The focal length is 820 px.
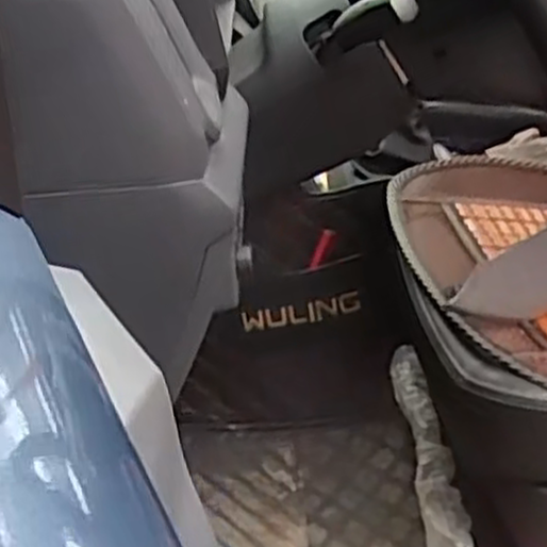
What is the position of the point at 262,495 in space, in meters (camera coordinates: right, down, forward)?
(-0.017, 0.279, 1.078)

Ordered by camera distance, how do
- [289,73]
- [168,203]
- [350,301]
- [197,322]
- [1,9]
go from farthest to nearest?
1. [350,301]
2. [289,73]
3. [197,322]
4. [168,203]
5. [1,9]

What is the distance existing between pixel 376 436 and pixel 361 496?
88 mm

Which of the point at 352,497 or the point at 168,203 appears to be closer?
the point at 168,203

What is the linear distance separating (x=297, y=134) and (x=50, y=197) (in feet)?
0.95

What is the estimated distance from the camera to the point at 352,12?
59.6cm

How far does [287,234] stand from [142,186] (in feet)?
1.94

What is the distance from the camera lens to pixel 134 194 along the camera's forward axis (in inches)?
20.01

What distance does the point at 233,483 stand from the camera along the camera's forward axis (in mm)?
1095

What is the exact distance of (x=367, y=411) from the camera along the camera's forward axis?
1145 millimetres

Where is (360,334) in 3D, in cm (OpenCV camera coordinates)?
(11.2, 7.9, 111.7)

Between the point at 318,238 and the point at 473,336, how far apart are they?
37.8 cm

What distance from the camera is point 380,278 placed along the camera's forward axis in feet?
3.62

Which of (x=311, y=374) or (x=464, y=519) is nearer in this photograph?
(x=464, y=519)

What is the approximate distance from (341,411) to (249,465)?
0.469ft

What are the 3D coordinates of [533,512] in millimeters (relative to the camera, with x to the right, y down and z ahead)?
(223, 206, 770)

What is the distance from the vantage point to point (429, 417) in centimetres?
95.6

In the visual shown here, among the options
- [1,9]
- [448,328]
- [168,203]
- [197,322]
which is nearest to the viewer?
[1,9]

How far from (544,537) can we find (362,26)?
0.47 m

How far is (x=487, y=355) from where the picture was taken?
73.2cm

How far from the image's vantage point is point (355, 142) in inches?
29.07

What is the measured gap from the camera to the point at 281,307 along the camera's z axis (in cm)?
111.1
